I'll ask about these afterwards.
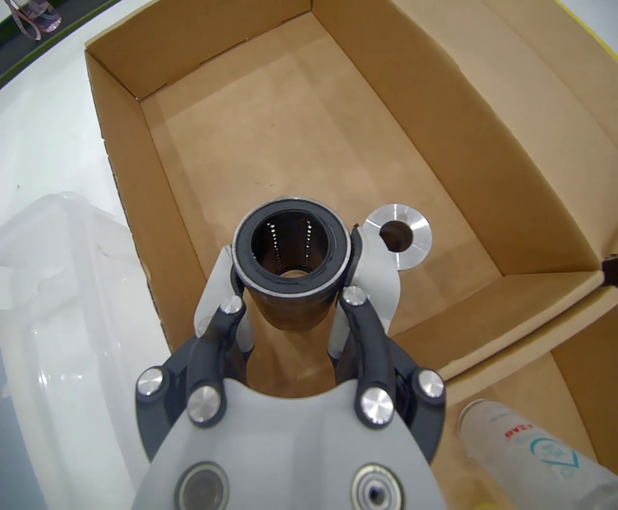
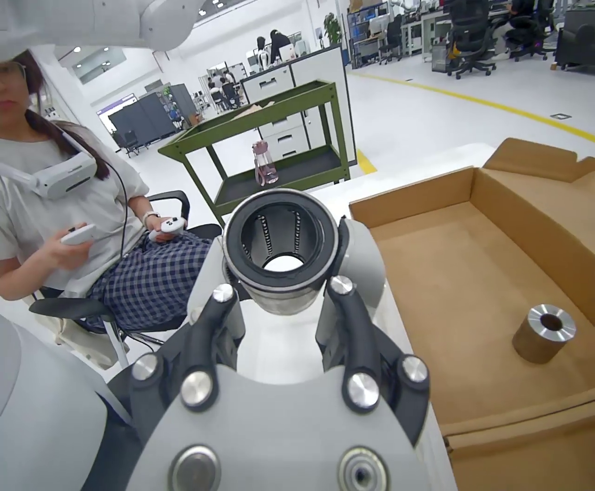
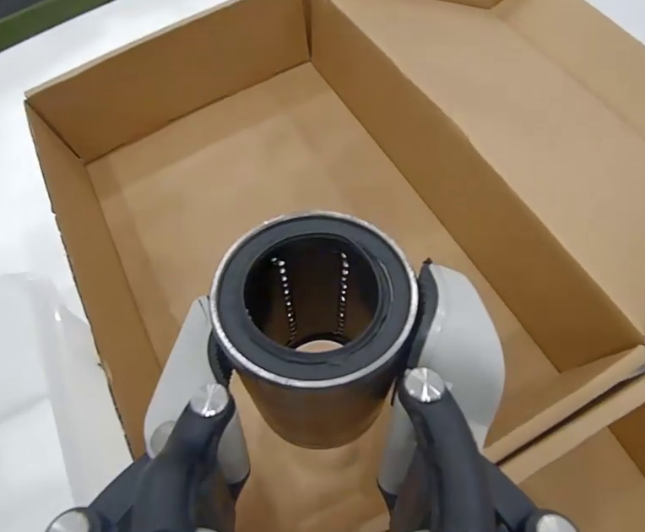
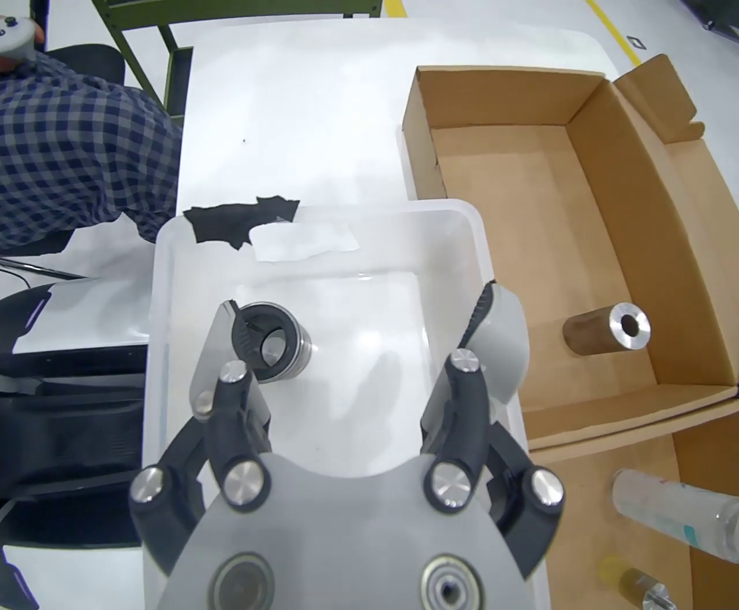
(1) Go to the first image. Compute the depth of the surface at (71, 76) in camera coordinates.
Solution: ~262 millimeters
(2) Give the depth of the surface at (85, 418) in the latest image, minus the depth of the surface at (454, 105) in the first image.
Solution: 338 millimeters
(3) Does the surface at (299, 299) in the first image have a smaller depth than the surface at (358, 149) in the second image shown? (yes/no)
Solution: yes
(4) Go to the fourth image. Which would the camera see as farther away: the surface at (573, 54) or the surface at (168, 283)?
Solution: the surface at (573, 54)
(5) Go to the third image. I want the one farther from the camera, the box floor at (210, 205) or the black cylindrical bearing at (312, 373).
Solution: the box floor
